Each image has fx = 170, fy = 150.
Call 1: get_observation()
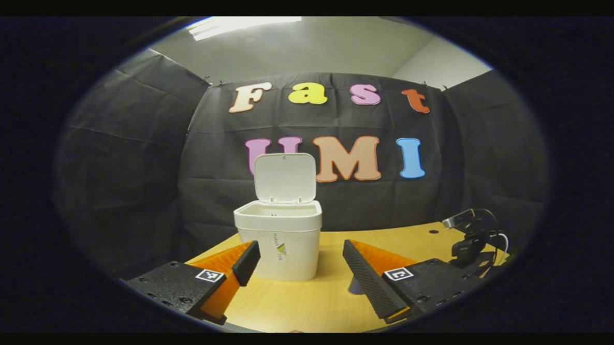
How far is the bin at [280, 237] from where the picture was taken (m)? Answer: 0.329m
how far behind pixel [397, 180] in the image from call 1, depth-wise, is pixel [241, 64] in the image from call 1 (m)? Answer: 0.600m
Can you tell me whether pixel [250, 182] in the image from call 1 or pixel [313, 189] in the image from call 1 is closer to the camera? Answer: pixel [313, 189] in the image from call 1
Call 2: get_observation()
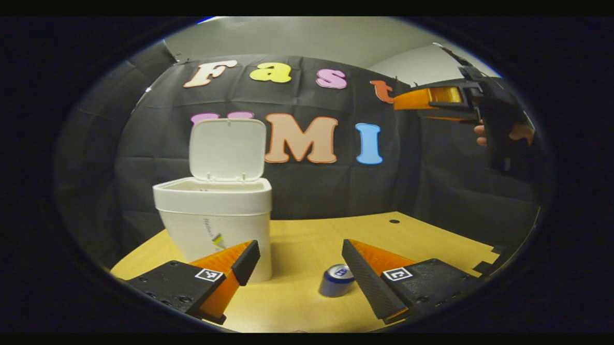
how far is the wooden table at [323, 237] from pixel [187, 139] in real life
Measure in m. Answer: 0.805m
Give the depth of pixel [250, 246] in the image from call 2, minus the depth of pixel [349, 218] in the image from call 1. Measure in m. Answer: -0.716m
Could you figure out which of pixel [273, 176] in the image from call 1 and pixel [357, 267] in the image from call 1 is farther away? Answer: pixel [273, 176] in the image from call 1
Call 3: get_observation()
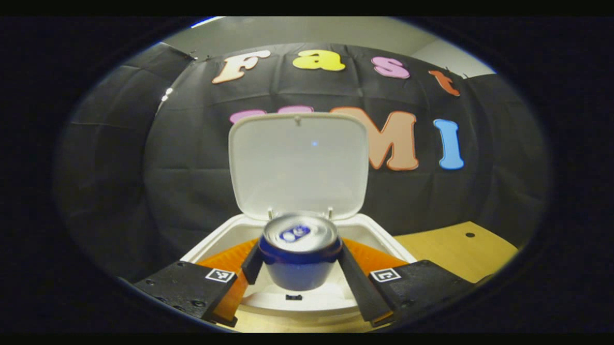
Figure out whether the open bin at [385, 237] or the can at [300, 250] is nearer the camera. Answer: the can
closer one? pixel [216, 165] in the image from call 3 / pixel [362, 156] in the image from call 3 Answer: pixel [362, 156] in the image from call 3
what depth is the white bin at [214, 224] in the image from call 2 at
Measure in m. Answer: 0.219m
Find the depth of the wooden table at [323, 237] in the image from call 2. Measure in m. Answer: 0.588m
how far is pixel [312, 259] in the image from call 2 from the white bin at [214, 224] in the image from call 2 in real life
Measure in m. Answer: 0.333m
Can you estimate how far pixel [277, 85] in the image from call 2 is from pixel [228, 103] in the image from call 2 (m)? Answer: 0.278m
